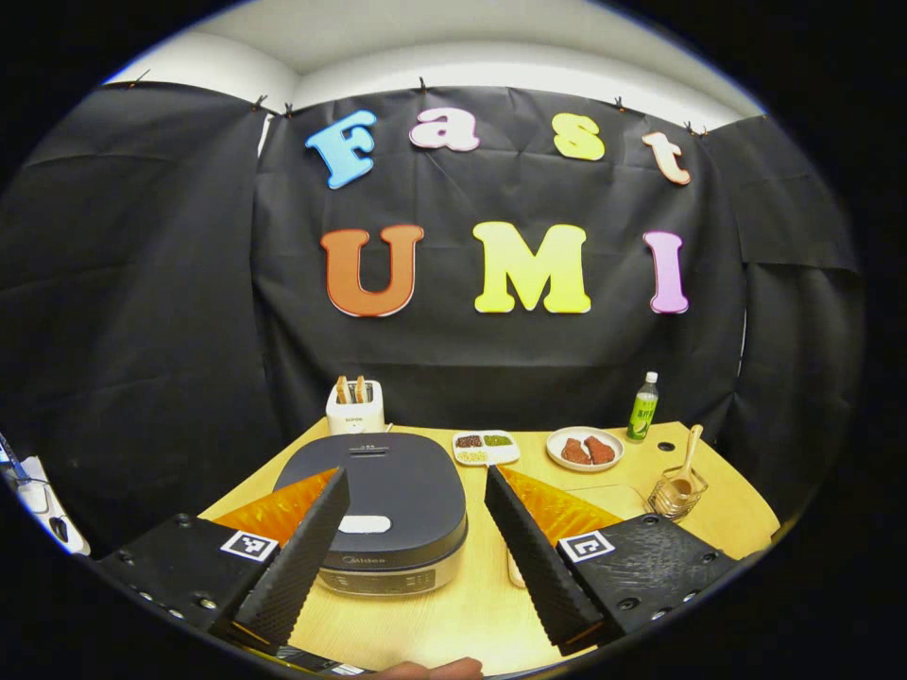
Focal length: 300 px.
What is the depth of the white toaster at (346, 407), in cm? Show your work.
True size ~ 11.2 cm
Opposite edges: (326, 409), (383, 405)
Apparent size = sqrt((383 - 326)**2 + (409 - 405)**2) = 57 px
Depth = focal length * true size / apparent size = 300 * 11.2 / 57 = 58.9 cm
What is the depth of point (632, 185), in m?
0.682
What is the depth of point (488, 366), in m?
0.831
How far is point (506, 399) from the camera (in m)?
0.836
